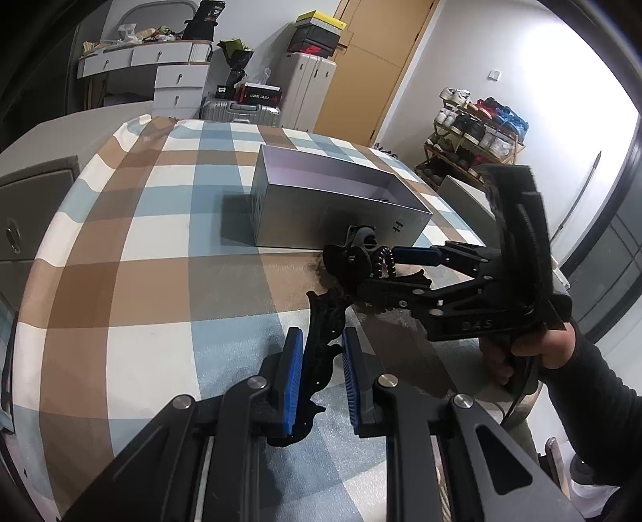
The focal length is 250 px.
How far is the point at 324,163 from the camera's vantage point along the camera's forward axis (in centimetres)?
26.8

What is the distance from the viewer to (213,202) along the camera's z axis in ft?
0.789

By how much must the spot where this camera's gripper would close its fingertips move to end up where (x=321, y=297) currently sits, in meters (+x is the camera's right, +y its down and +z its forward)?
(0.000, -0.022, 0.009)

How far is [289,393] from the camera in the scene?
0.074m

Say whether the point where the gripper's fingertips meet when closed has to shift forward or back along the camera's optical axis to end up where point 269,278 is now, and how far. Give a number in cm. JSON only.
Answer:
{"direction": "forward", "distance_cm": 6.6}

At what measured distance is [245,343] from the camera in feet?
0.498

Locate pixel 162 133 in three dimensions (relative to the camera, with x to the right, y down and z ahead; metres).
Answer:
(-0.293, -0.259, 0.330)

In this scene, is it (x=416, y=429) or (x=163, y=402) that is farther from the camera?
(x=163, y=402)

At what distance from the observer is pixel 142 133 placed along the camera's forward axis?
0.997 feet

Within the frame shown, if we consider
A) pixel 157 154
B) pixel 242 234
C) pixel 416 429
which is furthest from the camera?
pixel 157 154

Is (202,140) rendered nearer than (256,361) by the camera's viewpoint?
No

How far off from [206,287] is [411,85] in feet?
8.754

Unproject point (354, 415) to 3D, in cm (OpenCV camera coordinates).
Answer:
(1.1, 4.5, 6.9)

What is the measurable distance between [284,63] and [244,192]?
1.734m

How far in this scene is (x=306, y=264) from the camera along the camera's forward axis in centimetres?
22.2

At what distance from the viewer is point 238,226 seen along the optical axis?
22.8cm

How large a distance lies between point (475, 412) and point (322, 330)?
0.280 ft

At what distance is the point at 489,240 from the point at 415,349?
440mm

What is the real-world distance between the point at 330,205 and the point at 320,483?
0.203m

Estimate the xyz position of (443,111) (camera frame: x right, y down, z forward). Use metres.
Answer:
(0.861, -1.151, 1.305)

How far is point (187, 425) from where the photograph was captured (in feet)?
0.178

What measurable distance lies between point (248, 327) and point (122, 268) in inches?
4.59

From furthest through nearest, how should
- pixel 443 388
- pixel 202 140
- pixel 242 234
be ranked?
pixel 202 140, pixel 242 234, pixel 443 388

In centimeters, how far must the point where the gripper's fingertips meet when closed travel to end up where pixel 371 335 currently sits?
7.2

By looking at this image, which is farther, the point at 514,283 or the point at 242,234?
the point at 242,234

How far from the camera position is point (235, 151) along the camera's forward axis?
35.0 centimetres

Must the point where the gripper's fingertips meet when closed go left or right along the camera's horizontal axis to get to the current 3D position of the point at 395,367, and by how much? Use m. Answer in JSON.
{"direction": "right", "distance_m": 0.056}
